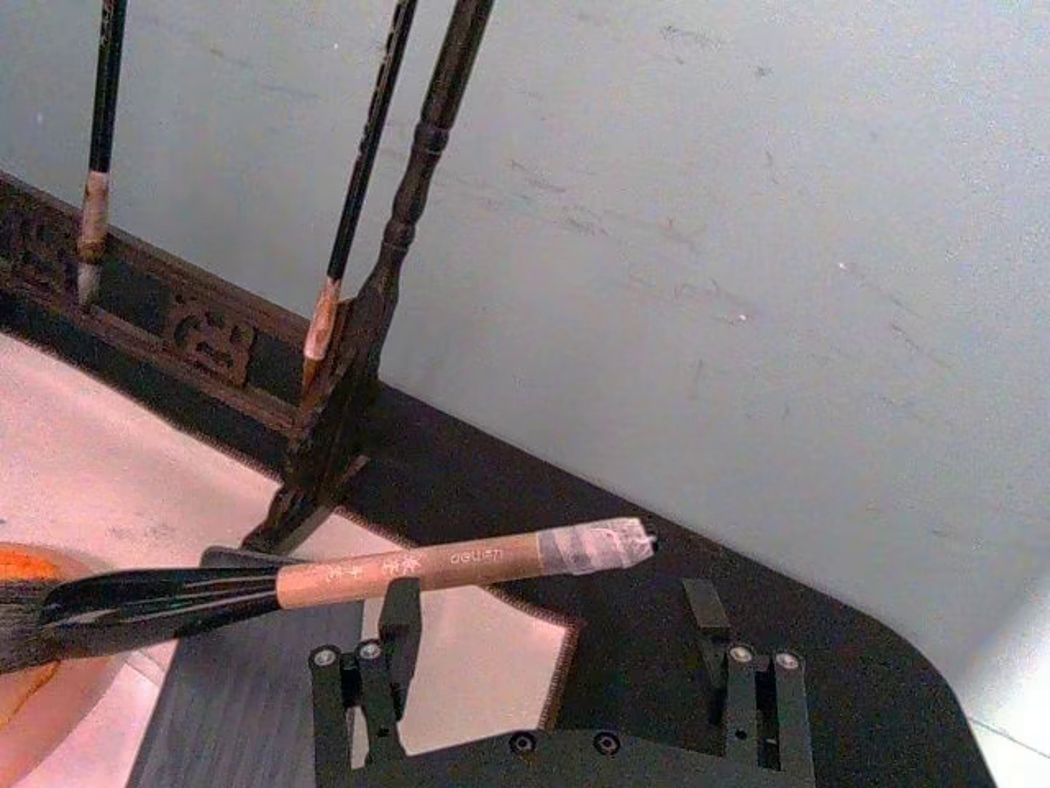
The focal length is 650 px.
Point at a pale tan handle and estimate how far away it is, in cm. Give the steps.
Location: (617, 542)
Edge pixels: (278, 593), (650, 539)
Span in the image = sqrt((650 - 278)^2 + (593 - 539)^2) = 376 px
Physical span ≈ 11.2 cm
Distance = focal length * physical span / span in the image = 650 * 11.2 / 376 = 19.4 cm
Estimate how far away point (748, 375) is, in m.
0.421
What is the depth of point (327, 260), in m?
0.473
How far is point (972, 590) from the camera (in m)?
0.431
